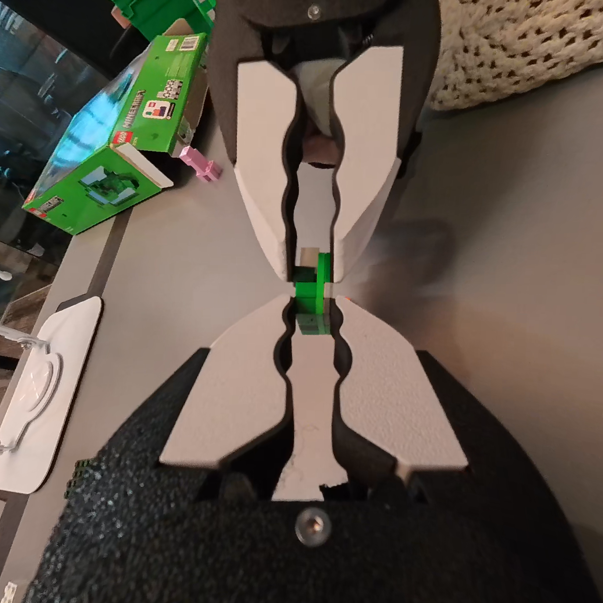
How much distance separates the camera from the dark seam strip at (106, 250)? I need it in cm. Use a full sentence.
Measured from the camera, the dark seam strip at (106, 250) is 45.4cm away.

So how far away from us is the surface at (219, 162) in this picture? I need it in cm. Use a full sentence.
The range from the camera to the surface at (219, 162) is 37.6cm.

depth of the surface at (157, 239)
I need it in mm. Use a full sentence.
From where the picture was taken, the surface at (157, 239) is about 380mm away.

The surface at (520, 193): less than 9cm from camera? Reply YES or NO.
NO

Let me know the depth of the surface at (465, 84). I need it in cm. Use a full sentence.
The camera sees the surface at (465, 84) at a depth of 19.2cm.

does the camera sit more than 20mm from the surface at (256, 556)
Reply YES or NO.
YES

